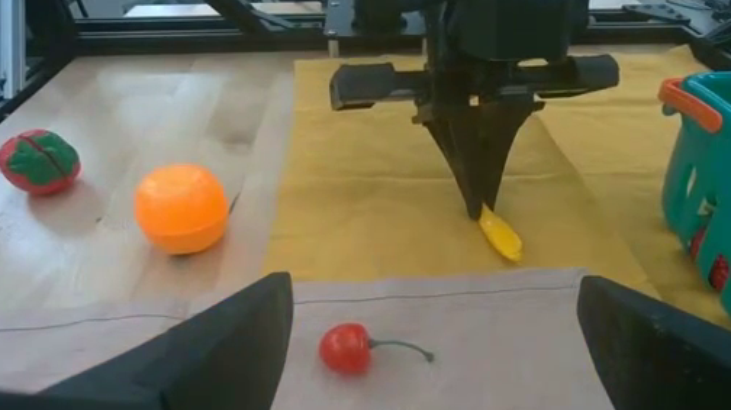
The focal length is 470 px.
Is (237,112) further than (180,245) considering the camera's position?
Yes

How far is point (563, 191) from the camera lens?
1.079 ft

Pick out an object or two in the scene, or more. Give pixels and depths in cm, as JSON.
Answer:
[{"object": "orange ball", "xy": [182, 207], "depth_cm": 27.7}, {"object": "table", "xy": [106, 293], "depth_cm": 27.4}]

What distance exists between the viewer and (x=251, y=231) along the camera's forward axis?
12.26 inches

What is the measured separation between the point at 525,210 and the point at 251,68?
0.338 meters

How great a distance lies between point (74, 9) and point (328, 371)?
20.98 inches

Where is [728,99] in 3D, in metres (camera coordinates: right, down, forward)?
(0.224, -0.065, 0.277)

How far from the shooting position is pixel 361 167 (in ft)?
1.192

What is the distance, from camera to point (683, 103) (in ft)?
0.800

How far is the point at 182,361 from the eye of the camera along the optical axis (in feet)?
0.215

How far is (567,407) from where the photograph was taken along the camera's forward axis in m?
0.213

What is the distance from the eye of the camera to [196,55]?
545mm

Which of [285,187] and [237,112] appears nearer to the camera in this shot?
[285,187]

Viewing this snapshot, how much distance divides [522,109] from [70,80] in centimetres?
45.5

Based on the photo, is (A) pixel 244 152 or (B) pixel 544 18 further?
(A) pixel 244 152

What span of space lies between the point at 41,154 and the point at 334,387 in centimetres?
25.7

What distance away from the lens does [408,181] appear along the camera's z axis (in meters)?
0.346

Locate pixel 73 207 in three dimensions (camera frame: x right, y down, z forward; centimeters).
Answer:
(-20.0, 0.2, 33.6)
